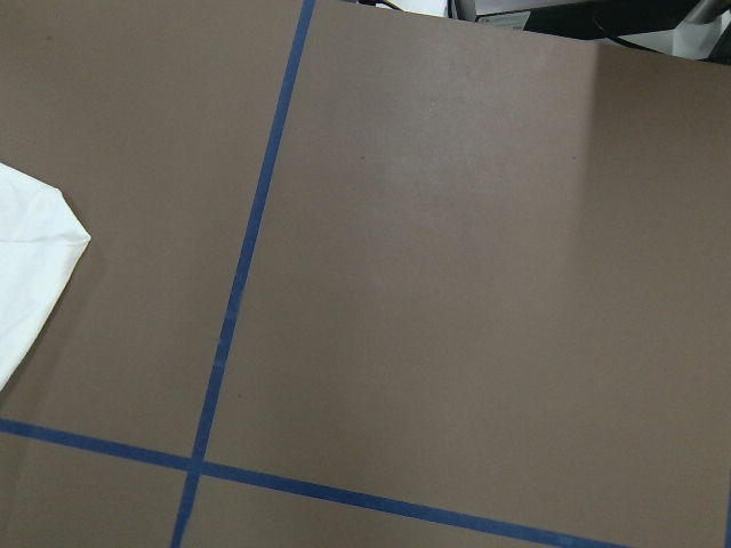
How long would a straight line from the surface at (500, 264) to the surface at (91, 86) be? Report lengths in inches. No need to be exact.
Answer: 15 inches.
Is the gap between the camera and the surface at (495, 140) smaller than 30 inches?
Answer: Yes.
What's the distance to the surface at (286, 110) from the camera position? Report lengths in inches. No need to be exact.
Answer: 18 inches.
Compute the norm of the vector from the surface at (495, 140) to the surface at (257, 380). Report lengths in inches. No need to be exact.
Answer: 11 inches.
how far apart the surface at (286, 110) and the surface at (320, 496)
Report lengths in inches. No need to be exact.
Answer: 12 inches.
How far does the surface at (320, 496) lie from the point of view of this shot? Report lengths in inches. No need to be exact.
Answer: 16 inches.
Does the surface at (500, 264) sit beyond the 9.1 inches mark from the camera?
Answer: Yes.
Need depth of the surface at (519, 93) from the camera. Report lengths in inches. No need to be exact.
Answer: 17 inches.
